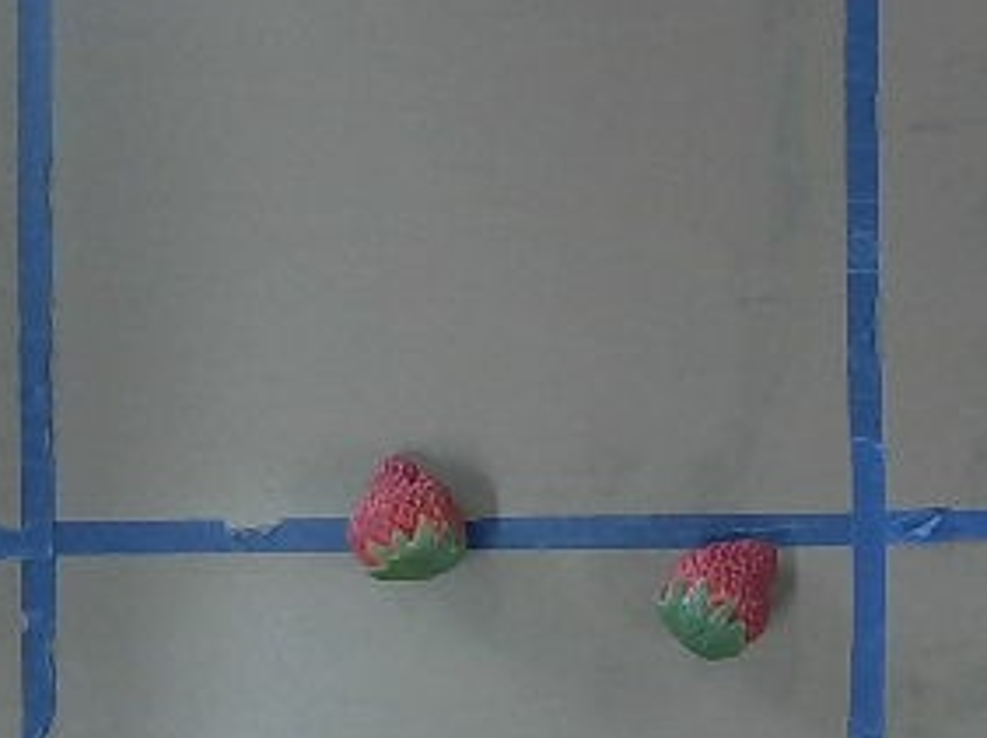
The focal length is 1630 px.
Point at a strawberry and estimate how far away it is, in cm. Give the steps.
Position in the image: (411, 536)
Edge pixels: (360, 499), (460, 557)
Size in pixels = √((460 − 360)² + (557 − 499)²) = 116 px
Real size ≈ 3.2 cm
Depth = focal length × real size / size in pixels = 1630 × 3.2 / 116 = 45.0 cm
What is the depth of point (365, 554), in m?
0.452
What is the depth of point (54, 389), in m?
0.473
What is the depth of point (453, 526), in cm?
45.8
